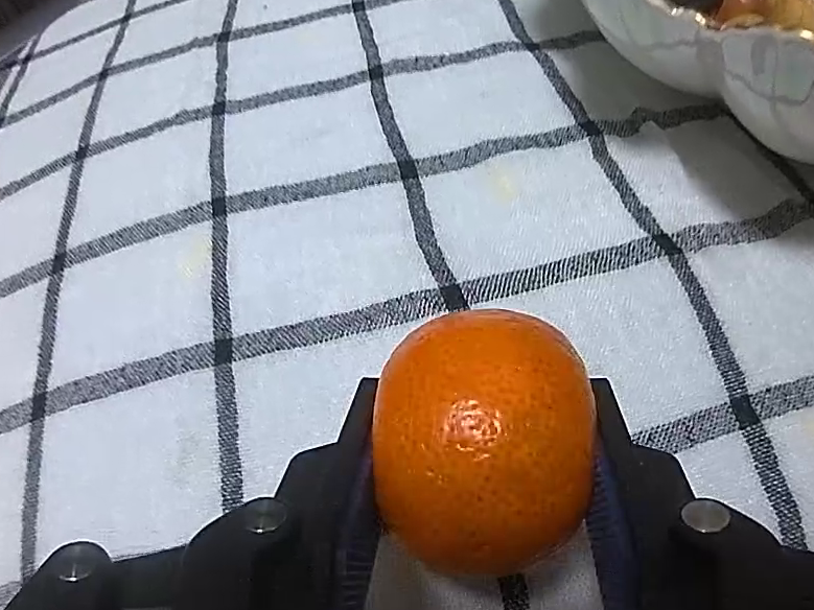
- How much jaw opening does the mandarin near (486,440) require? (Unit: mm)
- 34 mm
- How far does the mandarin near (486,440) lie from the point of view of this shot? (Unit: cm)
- 9 cm
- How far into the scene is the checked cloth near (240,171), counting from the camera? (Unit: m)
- 0.20 m
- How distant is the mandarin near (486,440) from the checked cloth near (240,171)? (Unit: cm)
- 15 cm
